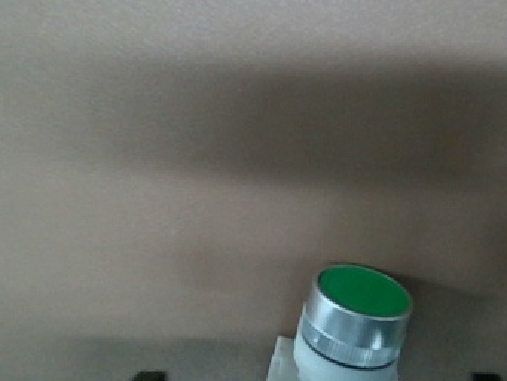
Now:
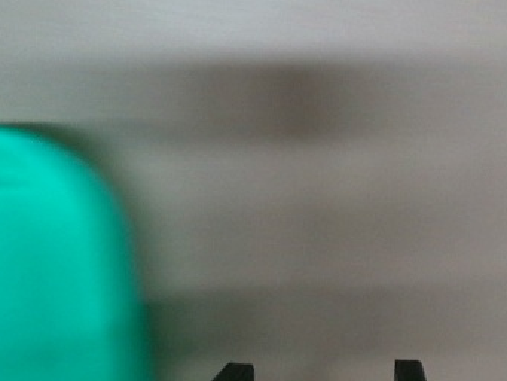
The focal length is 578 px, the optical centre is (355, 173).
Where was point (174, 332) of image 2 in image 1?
out of view
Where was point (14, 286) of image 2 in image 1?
out of view
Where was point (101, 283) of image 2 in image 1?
out of view
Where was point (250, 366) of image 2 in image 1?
on the gripper
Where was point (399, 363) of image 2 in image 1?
on the gripper
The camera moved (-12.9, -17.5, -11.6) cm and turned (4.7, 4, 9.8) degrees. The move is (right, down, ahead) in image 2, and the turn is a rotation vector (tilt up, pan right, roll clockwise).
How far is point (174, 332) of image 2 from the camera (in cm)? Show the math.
Match in image 1: out of view, so can't triangulate
Depth by eye ~ 21.0 cm
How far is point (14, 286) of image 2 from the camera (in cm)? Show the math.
Match in image 1: out of view, so can't triangulate
Depth by eye ~ 19.5 cm
